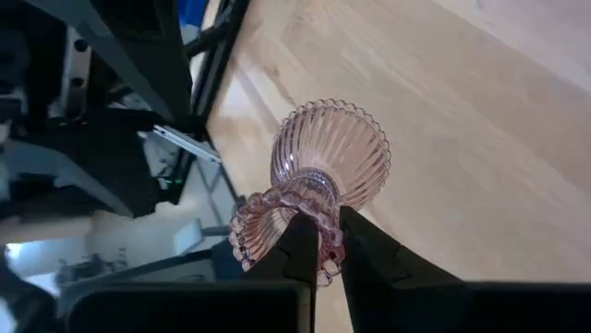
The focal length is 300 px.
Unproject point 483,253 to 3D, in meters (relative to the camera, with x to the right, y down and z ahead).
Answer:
(0.153, 0.070, 0.243)

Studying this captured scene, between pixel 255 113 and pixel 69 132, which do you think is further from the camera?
pixel 255 113

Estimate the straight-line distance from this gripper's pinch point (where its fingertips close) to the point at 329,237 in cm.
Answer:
1.9

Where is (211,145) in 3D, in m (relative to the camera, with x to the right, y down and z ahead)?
(-0.197, -0.052, 0.675)

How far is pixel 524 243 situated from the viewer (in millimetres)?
221

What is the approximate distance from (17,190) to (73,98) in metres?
0.06

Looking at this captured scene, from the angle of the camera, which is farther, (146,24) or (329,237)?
(146,24)

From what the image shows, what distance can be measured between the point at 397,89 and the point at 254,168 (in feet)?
0.98

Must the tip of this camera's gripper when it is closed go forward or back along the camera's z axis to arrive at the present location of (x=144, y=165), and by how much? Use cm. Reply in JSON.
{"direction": "forward", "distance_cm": 5.2}

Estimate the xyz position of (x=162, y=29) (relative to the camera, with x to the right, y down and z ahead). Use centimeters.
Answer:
(-5.6, -5.8, 12.2)

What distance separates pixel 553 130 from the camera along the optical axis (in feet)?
0.68

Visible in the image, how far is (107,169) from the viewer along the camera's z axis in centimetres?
14.7

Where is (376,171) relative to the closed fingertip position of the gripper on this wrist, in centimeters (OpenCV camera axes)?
(2.5, -1.7, 2.4)

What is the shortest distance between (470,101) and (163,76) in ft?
0.78

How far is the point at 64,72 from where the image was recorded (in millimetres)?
145

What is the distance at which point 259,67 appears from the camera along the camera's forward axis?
0.51 m

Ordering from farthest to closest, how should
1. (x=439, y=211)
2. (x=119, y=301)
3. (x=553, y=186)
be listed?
(x=439, y=211), (x=553, y=186), (x=119, y=301)

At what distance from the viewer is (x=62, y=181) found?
147 millimetres

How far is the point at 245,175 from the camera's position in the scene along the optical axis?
552 millimetres

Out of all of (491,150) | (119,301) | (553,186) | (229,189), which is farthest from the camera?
(229,189)

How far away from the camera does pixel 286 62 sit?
1.457 feet

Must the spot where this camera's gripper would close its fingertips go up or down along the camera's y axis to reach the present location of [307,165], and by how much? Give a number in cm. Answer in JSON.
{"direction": "up", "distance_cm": 2.0}

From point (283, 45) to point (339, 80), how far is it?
0.452ft

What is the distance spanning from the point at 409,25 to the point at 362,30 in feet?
0.20

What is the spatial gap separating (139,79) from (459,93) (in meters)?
0.25

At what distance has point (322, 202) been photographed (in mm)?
105

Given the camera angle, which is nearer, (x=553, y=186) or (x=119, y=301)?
(x=119, y=301)
